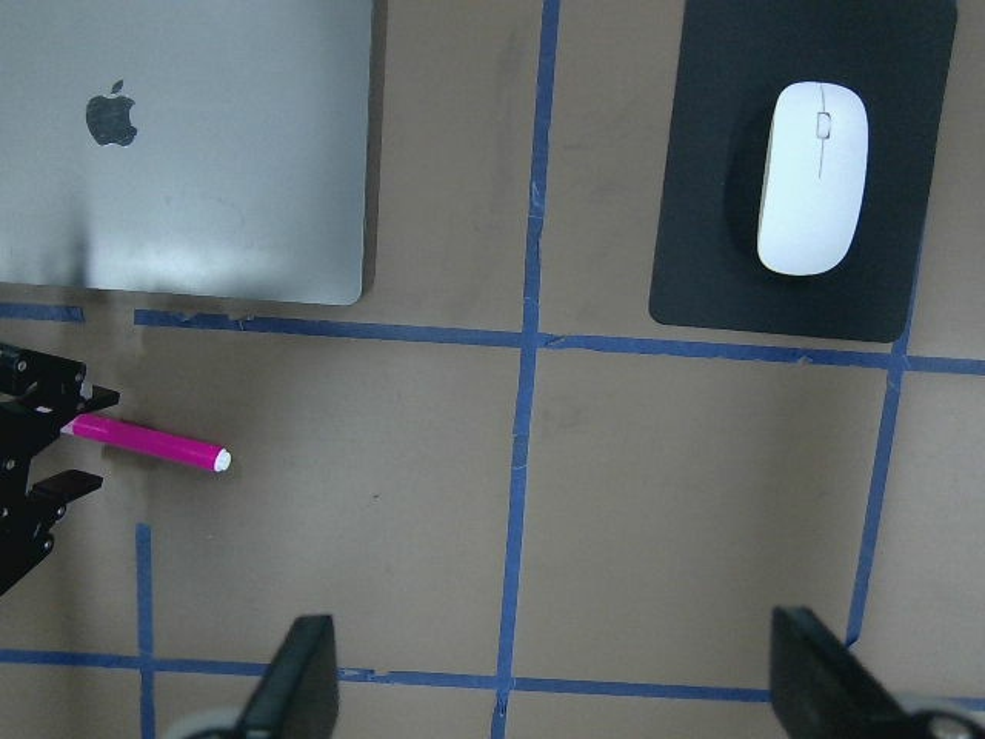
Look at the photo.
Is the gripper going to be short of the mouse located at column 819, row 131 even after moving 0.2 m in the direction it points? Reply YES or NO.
YES
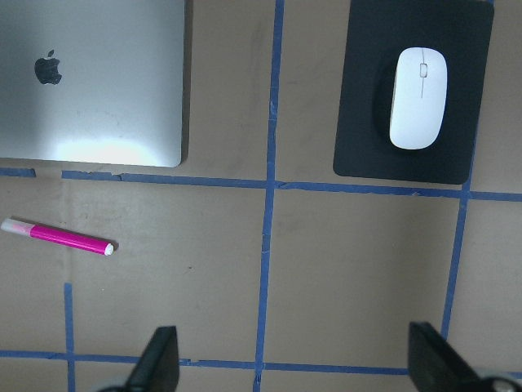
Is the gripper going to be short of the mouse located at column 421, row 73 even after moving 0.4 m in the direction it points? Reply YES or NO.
NO
